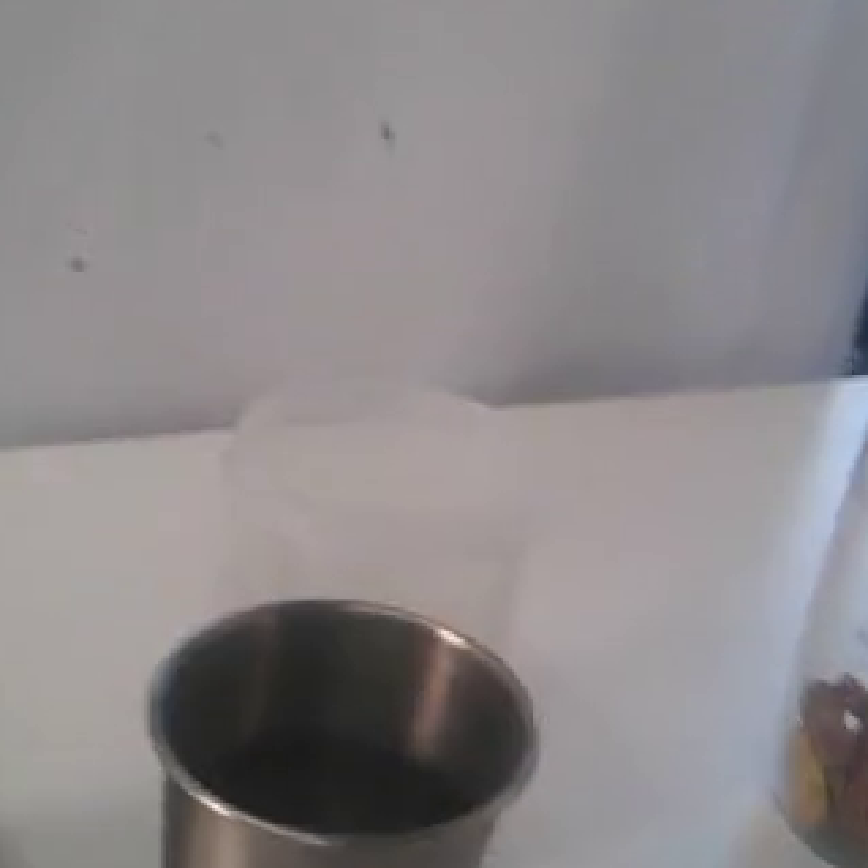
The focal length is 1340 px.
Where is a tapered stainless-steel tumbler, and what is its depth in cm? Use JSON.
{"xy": [341, 858], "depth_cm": 26.9}
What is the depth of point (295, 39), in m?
0.658
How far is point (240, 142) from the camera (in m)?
0.664
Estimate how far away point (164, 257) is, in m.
0.668
